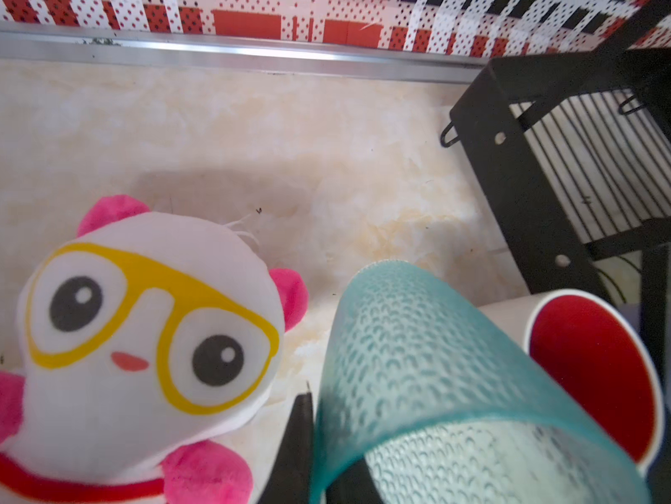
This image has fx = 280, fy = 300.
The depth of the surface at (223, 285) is 126 mm.
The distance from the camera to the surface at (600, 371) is 185 mm.
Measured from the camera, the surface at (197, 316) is 115 mm away.
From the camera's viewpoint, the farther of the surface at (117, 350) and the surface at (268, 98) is the surface at (268, 98).
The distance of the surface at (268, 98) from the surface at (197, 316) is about 207 mm.
